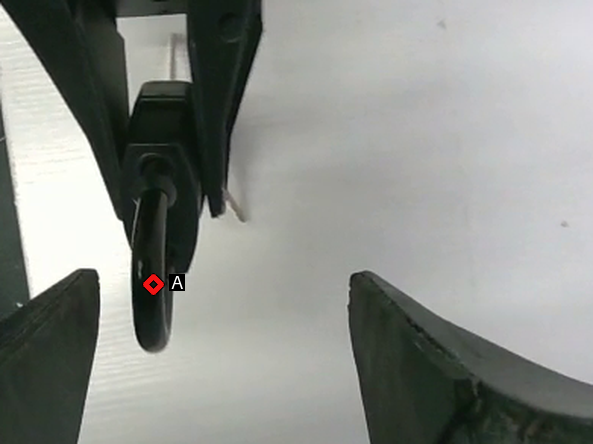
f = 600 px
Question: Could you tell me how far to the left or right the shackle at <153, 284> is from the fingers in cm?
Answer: Probably 1.8 centimetres to the left.

